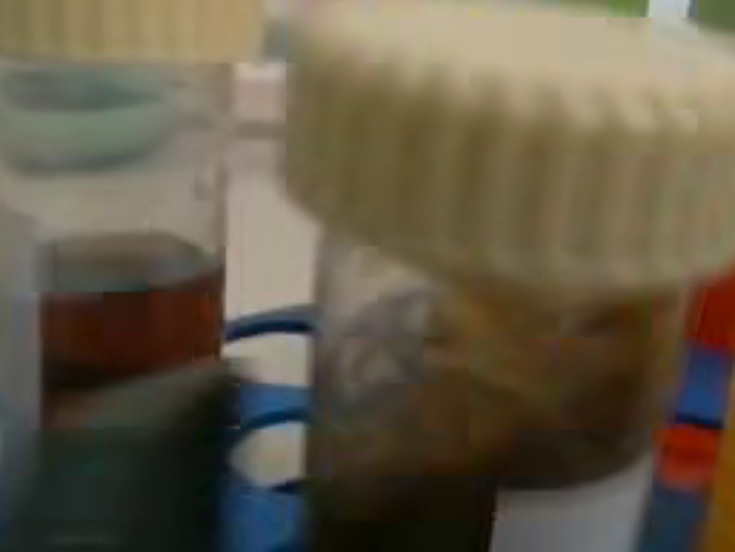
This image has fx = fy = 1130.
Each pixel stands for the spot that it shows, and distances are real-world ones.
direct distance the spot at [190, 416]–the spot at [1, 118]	5.0 centimetres
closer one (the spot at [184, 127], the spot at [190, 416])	The spot at [190, 416]
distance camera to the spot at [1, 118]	12.7 centimetres
